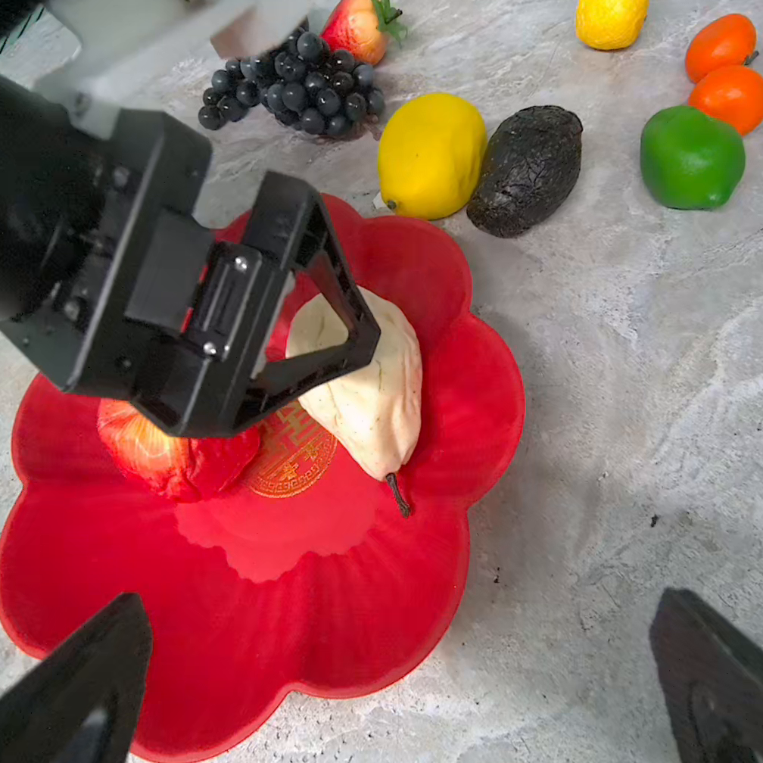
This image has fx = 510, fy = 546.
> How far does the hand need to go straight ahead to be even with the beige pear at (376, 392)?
5.1 in.
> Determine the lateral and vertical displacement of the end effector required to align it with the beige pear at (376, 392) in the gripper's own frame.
Left 0.3 in, down 1.5 in.
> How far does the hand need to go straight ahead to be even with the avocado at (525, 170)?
9.4 in.
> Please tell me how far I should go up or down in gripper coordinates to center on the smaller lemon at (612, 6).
Up 4.6 in.
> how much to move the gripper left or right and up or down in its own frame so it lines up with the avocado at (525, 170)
Right 3.0 in, up 1.2 in.
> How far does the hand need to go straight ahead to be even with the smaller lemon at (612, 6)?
14.5 in.
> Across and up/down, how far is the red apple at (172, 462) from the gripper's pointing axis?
Left 3.9 in, down 2.5 in.
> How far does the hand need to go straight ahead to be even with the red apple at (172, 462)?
4.6 in.
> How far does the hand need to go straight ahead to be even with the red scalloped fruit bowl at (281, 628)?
3.3 in.
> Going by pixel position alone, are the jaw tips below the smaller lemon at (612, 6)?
Yes.
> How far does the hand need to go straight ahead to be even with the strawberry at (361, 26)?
16.2 in.
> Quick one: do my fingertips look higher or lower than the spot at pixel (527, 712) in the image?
Higher.
